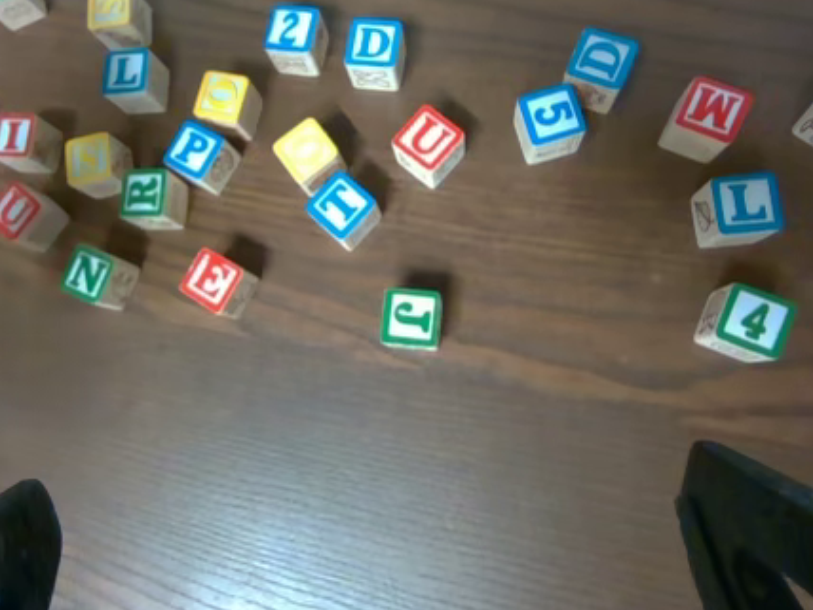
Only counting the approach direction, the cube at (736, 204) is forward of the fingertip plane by 227 millimetres.
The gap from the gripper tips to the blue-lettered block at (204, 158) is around 307 millimetres.
